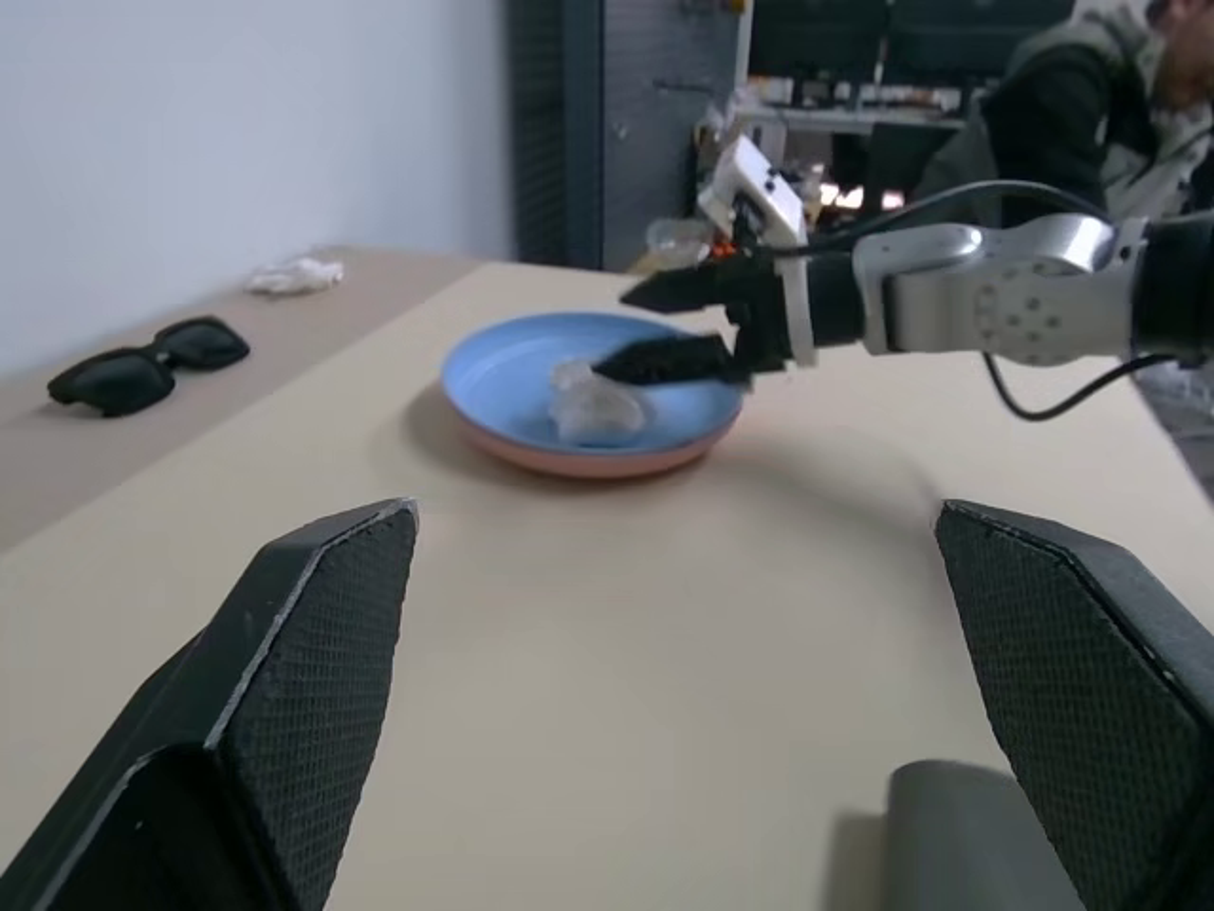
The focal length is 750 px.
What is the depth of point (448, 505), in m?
0.393
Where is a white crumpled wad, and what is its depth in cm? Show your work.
Location: (592, 399)
Opposite edges: (551, 403), (645, 403)
Span in pixels = 645 - 551 = 94 px
Physical span ≈ 5.5 cm
Distance from the camera = focal length * physical span / span in pixels = 750 * 5.5 / 94 = 43.9 cm
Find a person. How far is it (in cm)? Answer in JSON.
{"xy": [1089, 76], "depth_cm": 103.3}
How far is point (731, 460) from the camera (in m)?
0.435
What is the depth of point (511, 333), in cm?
53.1
